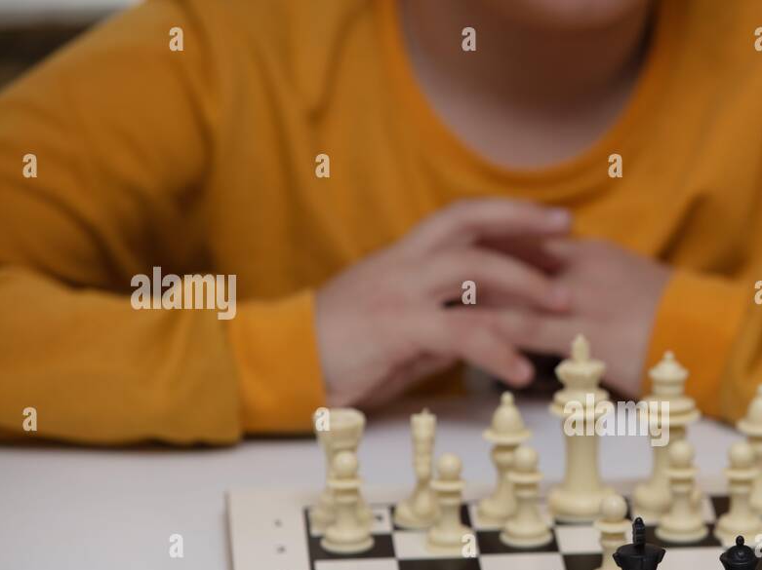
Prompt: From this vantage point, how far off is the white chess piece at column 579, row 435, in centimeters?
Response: 118.9 centimeters.

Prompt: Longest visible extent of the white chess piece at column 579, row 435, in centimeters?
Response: 7.7 centimeters.

